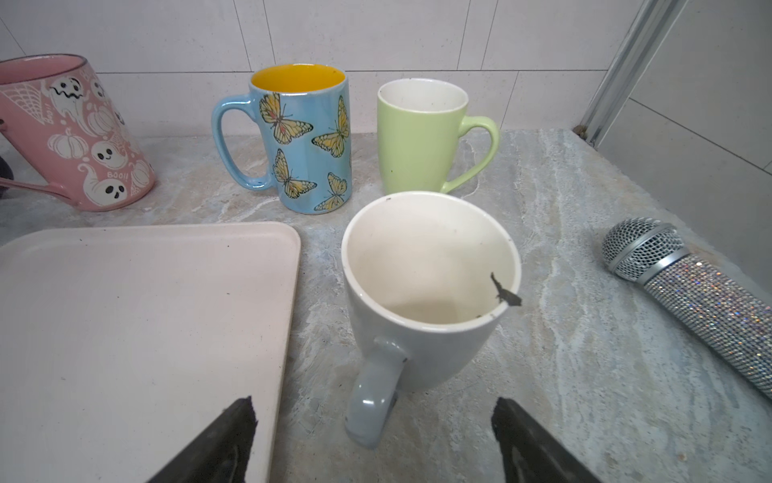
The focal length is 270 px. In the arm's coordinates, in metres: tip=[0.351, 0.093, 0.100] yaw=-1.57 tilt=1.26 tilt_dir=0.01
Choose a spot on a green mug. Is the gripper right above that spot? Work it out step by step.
Green mug: pixel (424, 163)
Where the gripper would land: (375, 410)
Offset right in the picture ≈ 0.045 m
Offset up in the picture ≈ 0.213 m
Picture right, in the arm's axes = (cos(yaw), sin(yaw)) = (cos(-1.57), sin(-1.57)) = (0.001, -1.000)
Picture up, in the arm's axes = (-sin(yaw), cos(yaw)) = (1.000, 0.001)
Move = offset right × picture right + offset up × picture up = 0.045 × (0.001, -1.000) + 0.213 × (1.000, 0.001) = (0.213, -0.045) m
New position = tip + move = (0.351, 0.093) + (0.213, -0.045) = (0.564, 0.048) m
Distance to move = √(0.213² + (-0.045)²) = 0.218 m
Lined up (within 0.02 m)? 0.218 ≥ 0.02, so no
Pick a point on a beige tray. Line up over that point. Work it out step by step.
Beige tray: pixel (146, 317)
Where the gripper would land: (375, 410)
Offset right in the picture ≈ -0.183 m
Offset up in the picture ≈ 0.085 m
Picture right, in the arm's axes = (cos(yaw), sin(yaw)) = (cos(-1.57), sin(-1.57)) = (0.001, -1.000)
Picture up, in the arm's axes = (-sin(yaw), cos(yaw)) = (1.000, 0.001)
Move = offset right × picture right + offset up × picture up = -0.183 × (0.001, -1.000) + 0.085 × (1.000, 0.001) = (0.085, 0.183) m
New position = tip + move = (0.351, 0.093) + (0.085, 0.183) = (0.436, 0.276) m
Distance to move = √(0.085² + 0.183²) = 0.202 m
Already lined up (within 0.02 m)? 0.202 ≥ 0.02, so no
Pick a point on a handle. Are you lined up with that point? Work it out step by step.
Handle: pixel (473, 121)
Where the gripper would land: (375, 410)
Offset right in the picture ≈ 0.086 m
Offset up in the picture ≈ 0.221 m
Picture right, in the arm's axes = (cos(yaw), sin(yaw)) = (cos(-1.57), sin(-1.57)) = (0.001, -1.000)
Picture up, in the arm's axes = (-sin(yaw), cos(yaw)) = (1.000, 0.001)
Move = offset right × picture right + offset up × picture up = 0.086 × (0.001, -1.000) + 0.221 × (1.000, 0.001) = (0.221, -0.086) m
New position = tip + move = (0.351, 0.093) + (0.221, -0.086) = (0.572, 0.007) m
Distance to move = √(0.221² + (-0.086)²) = 0.237 m
Lined up (within 0.02 m)? 0.237 ≥ 0.02, so no
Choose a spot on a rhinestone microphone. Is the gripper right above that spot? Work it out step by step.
Rhinestone microphone: pixel (647, 255)
Where the gripper would land: (375, 410)
Offset right in the picture ≈ 0.214 m
Offset up in the picture ≈ 0.123 m
Picture right, in the arm's axes = (cos(yaw), sin(yaw)) = (cos(-1.57), sin(-1.57)) = (0.001, -1.000)
Picture up, in the arm's axes = (-sin(yaw), cos(yaw)) = (1.000, 0.001)
Move = offset right × picture right + offset up × picture up = 0.214 × (0.001, -1.000) + 0.123 × (1.000, 0.001) = (0.123, -0.214) m
New position = tip + move = (0.351, 0.093) + (0.123, -0.214) = (0.474, -0.121) m
Distance to move = √(0.123² + (-0.214)²) = 0.247 m
Lined up (within 0.02 m)? 0.247 ≥ 0.02, so no
